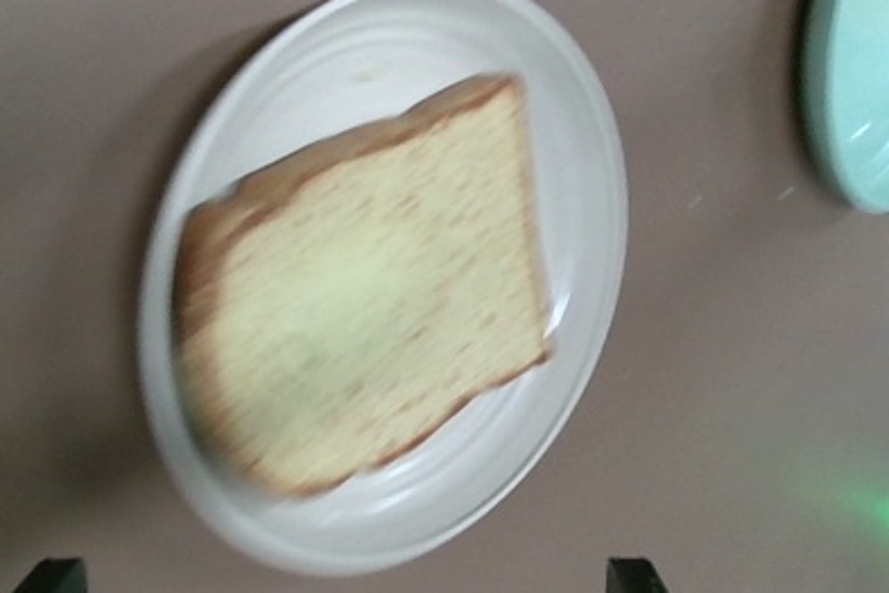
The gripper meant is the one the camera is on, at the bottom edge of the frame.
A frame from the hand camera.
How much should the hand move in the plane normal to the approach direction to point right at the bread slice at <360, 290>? 5mm left, 35mm up.
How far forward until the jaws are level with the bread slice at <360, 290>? Approx. 134mm.
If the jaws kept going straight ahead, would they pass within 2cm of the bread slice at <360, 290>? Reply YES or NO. NO
